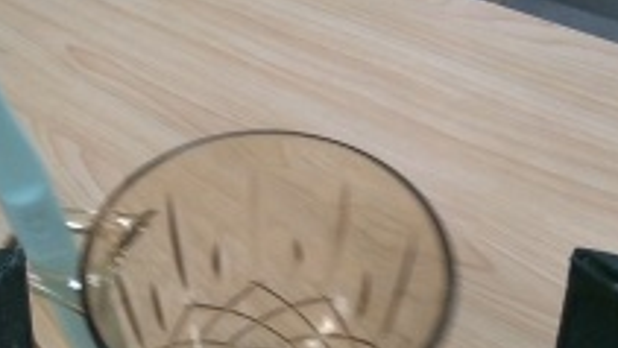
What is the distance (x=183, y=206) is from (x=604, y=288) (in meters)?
0.101

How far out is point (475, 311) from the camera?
246 mm

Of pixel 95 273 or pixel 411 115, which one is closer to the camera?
pixel 95 273

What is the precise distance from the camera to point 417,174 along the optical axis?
0.299 metres

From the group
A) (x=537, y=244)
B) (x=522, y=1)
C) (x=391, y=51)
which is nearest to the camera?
(x=537, y=244)

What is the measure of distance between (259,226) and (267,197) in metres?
0.013

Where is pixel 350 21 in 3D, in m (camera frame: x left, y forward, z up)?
(-0.022, 0.388, 0.088)

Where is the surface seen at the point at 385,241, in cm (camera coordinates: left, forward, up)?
(-1.9, 16.1, -1.7)

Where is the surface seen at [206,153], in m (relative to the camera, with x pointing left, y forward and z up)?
(0.025, 0.152, 0.005)

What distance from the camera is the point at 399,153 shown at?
0.308 metres

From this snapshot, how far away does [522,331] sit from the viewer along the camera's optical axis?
24.0 cm

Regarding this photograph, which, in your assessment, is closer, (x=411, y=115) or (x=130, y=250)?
(x=130, y=250)

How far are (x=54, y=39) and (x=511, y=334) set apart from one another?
288 mm

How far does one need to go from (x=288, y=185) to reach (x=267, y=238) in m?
0.024

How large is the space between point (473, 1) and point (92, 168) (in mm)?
253

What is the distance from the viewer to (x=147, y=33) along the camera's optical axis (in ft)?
1.213

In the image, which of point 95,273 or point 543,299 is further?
point 543,299

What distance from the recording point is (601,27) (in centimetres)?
154.7

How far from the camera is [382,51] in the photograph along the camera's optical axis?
36.8cm

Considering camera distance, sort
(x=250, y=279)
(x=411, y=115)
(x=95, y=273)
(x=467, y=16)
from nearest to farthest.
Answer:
(x=95, y=273) → (x=250, y=279) → (x=411, y=115) → (x=467, y=16)

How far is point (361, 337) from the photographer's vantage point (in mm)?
196

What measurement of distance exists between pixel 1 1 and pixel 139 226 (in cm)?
31.0

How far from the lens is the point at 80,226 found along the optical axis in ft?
0.835
